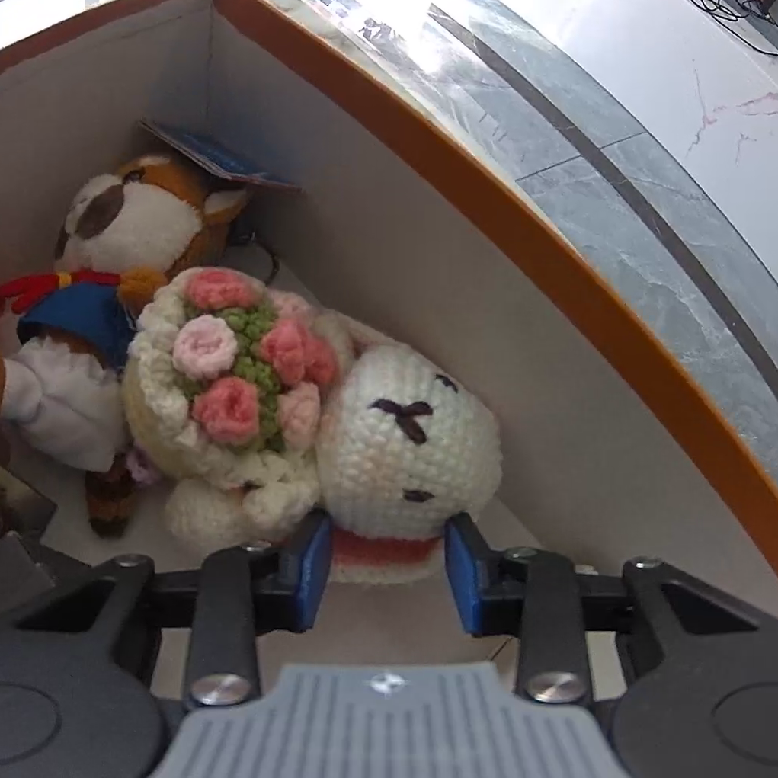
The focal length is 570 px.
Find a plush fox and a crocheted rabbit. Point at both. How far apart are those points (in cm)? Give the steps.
Plush fox: at (133, 235), depth ≈ 15.8 cm
Crocheted rabbit: at (408, 456), depth ≈ 14.3 cm
Offset across the image ≈ 10.5 cm
Depth offset = 15.8 − 14.3 = 1.5 cm
Straight-line distance = √(offset across the image² + depth offset²) = √(10.5² + 1.5²) = 10.6 cm
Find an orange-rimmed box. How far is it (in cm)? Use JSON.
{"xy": [552, 242], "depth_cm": 12.5}
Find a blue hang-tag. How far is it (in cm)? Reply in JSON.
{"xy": [217, 155], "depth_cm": 17.7}
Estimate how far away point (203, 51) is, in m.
0.169
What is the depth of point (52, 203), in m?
0.177
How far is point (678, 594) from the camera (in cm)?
7.8
